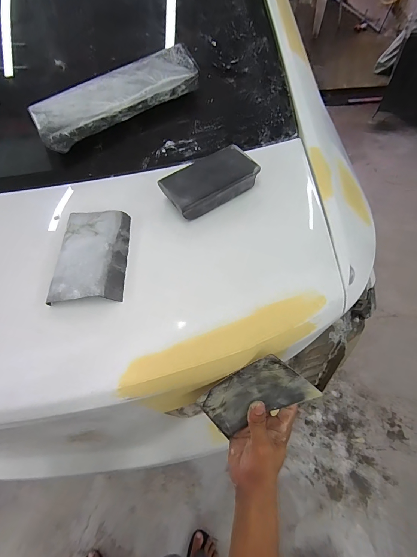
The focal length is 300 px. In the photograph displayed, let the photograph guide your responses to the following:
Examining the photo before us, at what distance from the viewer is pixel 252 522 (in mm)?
358

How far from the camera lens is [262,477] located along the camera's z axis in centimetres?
35.7

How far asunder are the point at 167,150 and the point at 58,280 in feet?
0.946

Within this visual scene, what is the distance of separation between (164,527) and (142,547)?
0.095 metres

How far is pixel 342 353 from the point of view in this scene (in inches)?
26.12

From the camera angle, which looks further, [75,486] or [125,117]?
[75,486]

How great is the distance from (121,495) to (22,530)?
38.4 cm

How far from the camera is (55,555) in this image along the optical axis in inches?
43.71

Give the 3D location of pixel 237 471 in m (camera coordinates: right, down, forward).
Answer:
(0.037, 0.249, 0.384)

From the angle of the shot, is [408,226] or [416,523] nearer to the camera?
[416,523]

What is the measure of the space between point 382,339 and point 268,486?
1.429 meters

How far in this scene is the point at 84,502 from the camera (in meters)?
1.210

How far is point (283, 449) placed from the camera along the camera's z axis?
382 mm

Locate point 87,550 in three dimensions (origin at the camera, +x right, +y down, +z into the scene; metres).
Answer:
(-0.456, 1.025, 1.121)

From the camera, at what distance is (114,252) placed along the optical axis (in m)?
0.395

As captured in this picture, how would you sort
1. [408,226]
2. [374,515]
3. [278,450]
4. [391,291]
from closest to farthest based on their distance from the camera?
1. [278,450]
2. [374,515]
3. [391,291]
4. [408,226]

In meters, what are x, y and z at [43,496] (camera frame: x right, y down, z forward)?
(-0.666, 0.879, 1.196)

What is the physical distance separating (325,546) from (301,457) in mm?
277

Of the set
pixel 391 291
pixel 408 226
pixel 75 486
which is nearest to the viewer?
pixel 75 486

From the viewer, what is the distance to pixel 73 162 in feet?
1.714

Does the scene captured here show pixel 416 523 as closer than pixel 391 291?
Yes

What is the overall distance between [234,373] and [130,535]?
1.218 m

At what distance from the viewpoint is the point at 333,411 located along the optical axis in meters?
1.329
